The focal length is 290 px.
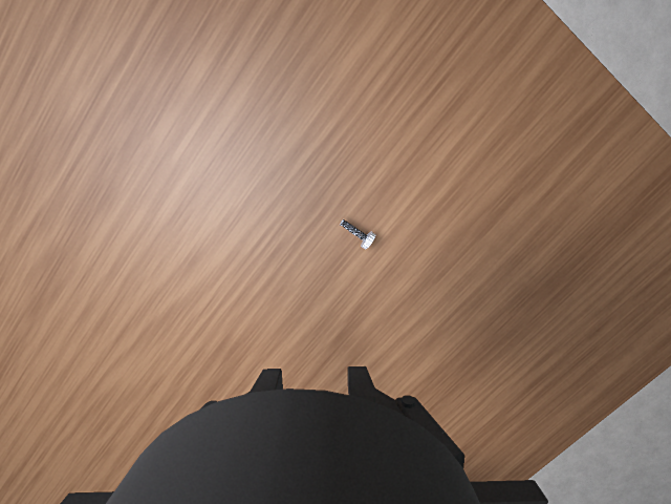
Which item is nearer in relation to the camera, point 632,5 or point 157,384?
point 157,384

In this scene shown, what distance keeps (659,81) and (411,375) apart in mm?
1394

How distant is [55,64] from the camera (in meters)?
0.28

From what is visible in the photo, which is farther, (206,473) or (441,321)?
(441,321)

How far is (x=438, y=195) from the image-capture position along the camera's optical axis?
30.3 centimetres

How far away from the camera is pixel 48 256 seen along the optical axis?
32.7 cm

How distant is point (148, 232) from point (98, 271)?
0.256ft

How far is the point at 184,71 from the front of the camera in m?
0.28

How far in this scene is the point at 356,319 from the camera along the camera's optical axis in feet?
1.11

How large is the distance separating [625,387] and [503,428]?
150 millimetres

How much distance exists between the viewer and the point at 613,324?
334mm

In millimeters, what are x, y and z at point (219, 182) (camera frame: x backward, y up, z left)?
(-304, 72, 120)

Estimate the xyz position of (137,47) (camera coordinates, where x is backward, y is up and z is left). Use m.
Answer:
(-0.276, 0.192, 0.186)

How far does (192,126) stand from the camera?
0.29 meters

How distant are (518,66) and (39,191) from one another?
498 millimetres

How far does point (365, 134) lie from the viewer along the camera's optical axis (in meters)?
0.29

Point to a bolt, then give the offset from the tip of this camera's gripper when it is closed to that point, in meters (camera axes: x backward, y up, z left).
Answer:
(359,234), offset (-0.174, 0.072, -0.033)

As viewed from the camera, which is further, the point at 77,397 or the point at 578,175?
the point at 77,397
